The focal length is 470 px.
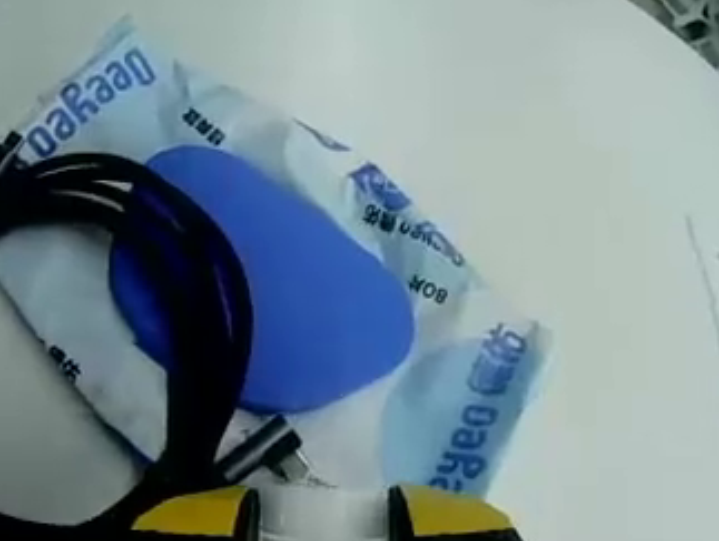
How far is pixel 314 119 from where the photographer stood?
0.679ft

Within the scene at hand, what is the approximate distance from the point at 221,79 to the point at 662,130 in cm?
38.4

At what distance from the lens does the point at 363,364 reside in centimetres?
15.0

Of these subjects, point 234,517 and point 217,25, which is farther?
point 217,25

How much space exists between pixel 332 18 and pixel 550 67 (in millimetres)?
176

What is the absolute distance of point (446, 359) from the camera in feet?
0.533

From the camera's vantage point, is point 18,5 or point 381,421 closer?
point 381,421

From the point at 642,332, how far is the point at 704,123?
0.400 meters

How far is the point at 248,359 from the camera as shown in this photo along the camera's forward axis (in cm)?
13.0

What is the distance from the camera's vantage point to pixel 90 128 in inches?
5.70

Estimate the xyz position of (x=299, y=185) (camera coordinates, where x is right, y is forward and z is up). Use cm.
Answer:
(-2.2, 17.4, 3.2)

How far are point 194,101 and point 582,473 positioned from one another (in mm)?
224

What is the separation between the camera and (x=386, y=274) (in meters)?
0.167

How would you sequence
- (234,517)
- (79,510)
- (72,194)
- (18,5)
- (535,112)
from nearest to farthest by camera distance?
(234,517)
(79,510)
(72,194)
(18,5)
(535,112)

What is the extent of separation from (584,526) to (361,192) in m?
0.172

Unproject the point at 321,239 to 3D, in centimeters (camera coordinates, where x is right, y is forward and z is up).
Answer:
(-1.3, 16.3, 1.1)

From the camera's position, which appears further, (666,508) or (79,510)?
(666,508)

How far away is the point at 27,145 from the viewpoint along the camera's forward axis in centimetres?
13.1

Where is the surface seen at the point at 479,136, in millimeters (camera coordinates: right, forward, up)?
(65, 243, 72)

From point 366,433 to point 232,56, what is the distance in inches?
7.08

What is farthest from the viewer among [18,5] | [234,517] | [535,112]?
[535,112]

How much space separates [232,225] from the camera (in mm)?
153

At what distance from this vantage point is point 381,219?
7.14 inches
